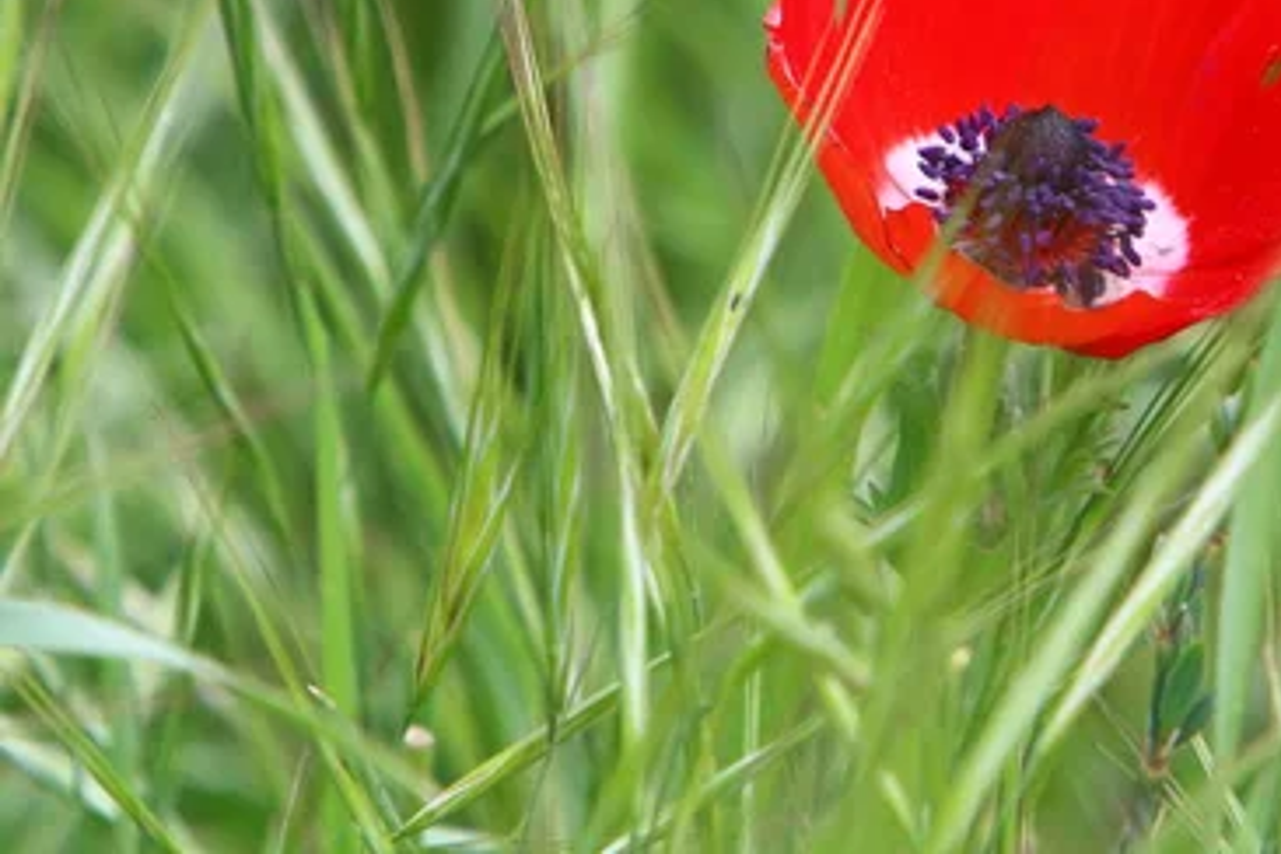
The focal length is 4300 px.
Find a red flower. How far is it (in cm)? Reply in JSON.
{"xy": [1076, 75], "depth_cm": 35.5}
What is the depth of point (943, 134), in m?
0.363
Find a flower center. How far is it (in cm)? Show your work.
Position in the image: (1037, 201)
Opposite edges: (922, 145), (1135, 253)
Apparent size = sqrt((1135 - 922)^2 + (253 - 145)^2) = 239 px
Real size: about 1.9 cm
Distance = focal length * real size / apparent size = 4300 * 1.9 / 239 = 34.2 cm
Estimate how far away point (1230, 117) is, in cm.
34.6
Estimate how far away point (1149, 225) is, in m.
0.347
